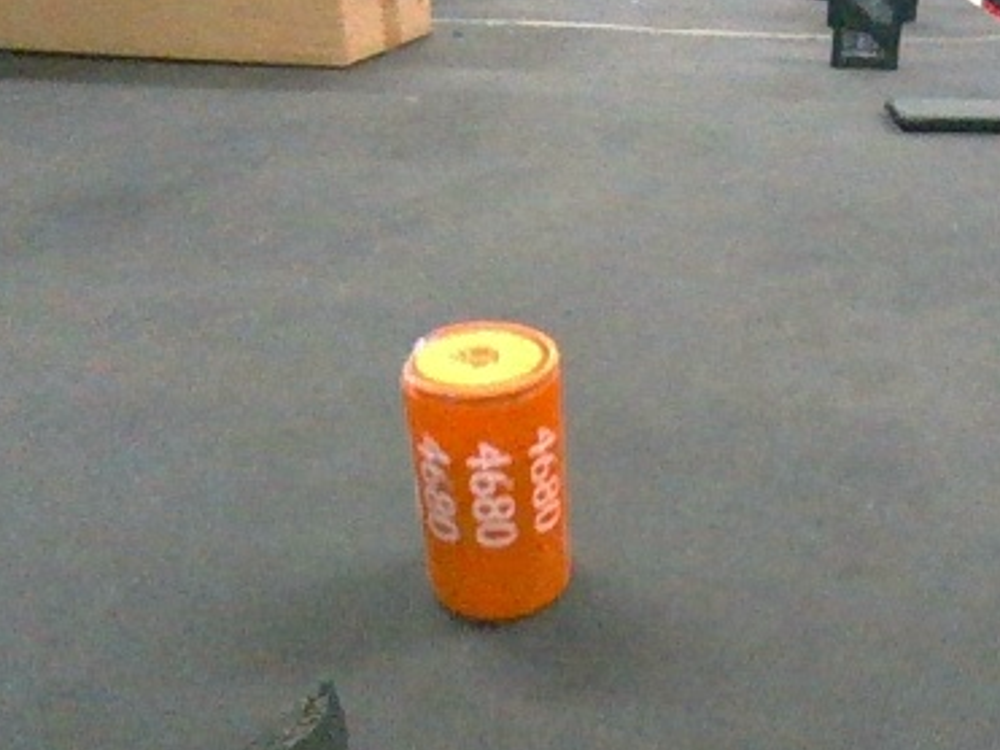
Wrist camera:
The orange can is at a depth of 30.0 cm.
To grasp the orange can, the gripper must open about 4.3 cm.
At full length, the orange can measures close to 9.1 cm.
